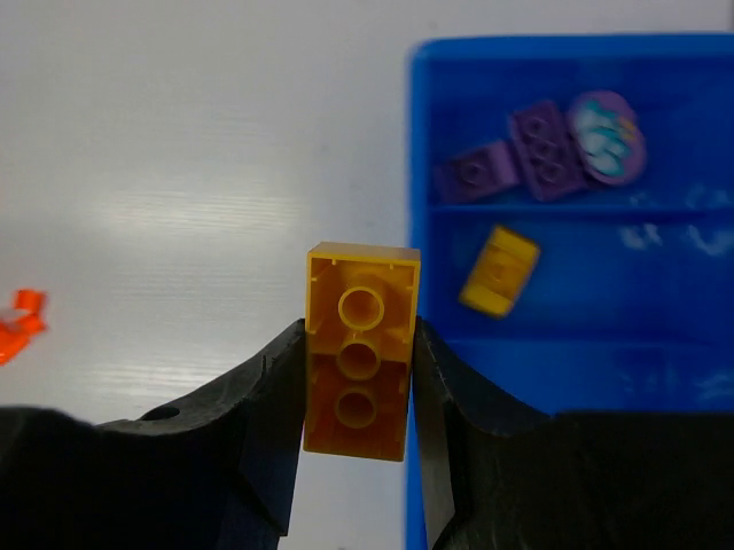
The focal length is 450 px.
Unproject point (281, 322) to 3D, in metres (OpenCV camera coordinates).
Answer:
(-0.072, 0.038, 0.340)

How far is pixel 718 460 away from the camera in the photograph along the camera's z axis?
1.23 inches

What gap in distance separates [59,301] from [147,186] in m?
0.116

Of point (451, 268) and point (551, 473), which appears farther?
point (451, 268)

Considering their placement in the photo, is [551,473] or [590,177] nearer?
[551,473]

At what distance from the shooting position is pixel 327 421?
0.443 feet

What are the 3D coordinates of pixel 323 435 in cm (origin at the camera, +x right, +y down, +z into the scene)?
(-1.6, 4.9, 13.6)

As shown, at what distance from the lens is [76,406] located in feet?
1.155

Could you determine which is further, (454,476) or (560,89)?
(560,89)

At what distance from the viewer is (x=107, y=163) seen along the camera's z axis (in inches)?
13.52

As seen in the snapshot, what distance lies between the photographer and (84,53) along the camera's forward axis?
341 millimetres

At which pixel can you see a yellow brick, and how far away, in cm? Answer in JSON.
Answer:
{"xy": [361, 287], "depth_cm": 12.3}

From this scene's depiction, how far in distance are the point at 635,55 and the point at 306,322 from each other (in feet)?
0.793

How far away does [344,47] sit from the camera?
330 millimetres

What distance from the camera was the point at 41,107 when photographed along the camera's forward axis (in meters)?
0.345

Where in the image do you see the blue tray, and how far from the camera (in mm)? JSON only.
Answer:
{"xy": [688, 344], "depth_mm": 279}

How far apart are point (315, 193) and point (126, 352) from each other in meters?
0.193

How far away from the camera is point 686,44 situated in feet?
0.789

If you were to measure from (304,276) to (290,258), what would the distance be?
0.056ft
